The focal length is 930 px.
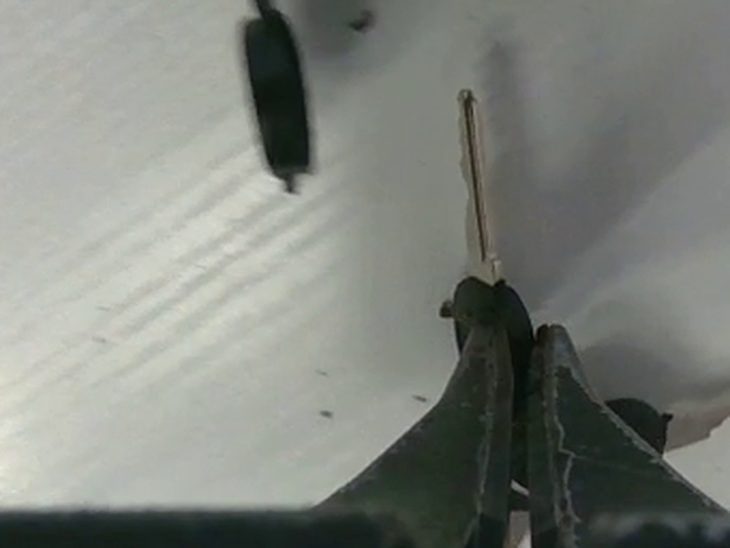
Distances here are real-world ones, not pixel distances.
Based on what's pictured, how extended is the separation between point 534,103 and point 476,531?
90mm

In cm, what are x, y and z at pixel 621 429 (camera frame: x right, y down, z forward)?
(2.8, 1.7, 9.7)

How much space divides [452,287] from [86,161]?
6.2cm

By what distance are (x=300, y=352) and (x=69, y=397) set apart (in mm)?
41

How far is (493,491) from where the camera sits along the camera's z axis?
85mm

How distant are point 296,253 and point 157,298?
0.082 ft

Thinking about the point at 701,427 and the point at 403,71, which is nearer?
the point at 403,71

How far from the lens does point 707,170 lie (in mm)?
149

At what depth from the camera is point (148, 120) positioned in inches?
5.97

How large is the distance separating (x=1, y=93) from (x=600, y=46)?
0.092 metres

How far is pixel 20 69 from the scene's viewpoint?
0.150m

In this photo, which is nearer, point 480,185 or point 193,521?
point 193,521

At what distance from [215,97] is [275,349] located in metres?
0.045

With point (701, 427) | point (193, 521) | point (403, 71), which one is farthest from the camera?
point (701, 427)

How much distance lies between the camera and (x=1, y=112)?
15.3 cm

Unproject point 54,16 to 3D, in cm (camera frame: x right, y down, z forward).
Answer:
(-4.5, -3.8, 14.6)

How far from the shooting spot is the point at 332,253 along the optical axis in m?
0.160

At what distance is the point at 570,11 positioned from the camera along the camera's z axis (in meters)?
0.140

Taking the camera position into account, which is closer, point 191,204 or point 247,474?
point 191,204

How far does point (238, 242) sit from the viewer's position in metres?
0.160

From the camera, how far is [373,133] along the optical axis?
0.493ft

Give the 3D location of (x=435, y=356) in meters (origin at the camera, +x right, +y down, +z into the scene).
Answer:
(0.013, 0.015, 0.167)

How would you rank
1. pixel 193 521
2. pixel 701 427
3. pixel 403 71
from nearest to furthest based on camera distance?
pixel 193 521, pixel 403 71, pixel 701 427
